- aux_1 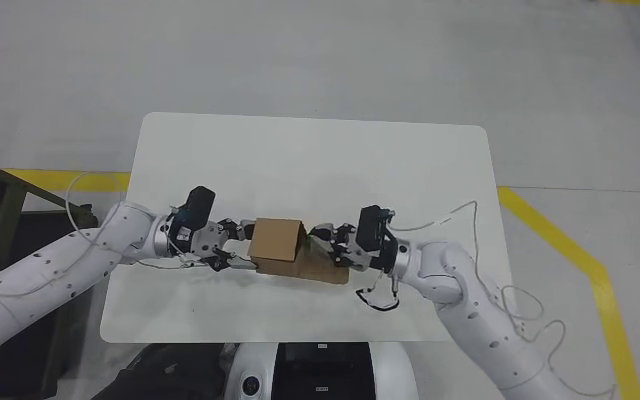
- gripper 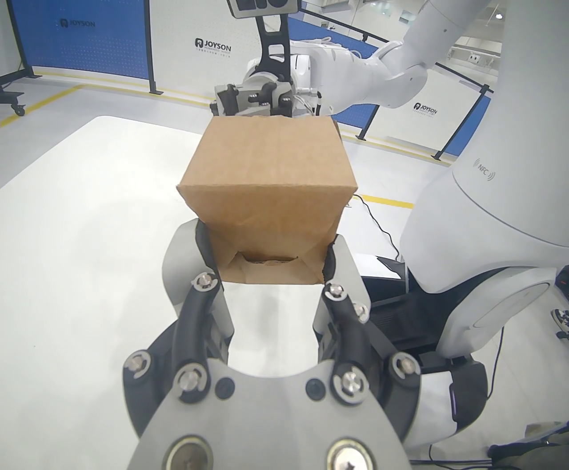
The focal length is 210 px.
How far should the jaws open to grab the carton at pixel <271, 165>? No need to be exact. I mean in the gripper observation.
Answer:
72 mm.
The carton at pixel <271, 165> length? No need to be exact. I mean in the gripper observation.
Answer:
107 mm.
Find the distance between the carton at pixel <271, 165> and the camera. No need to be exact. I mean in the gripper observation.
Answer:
93 mm.
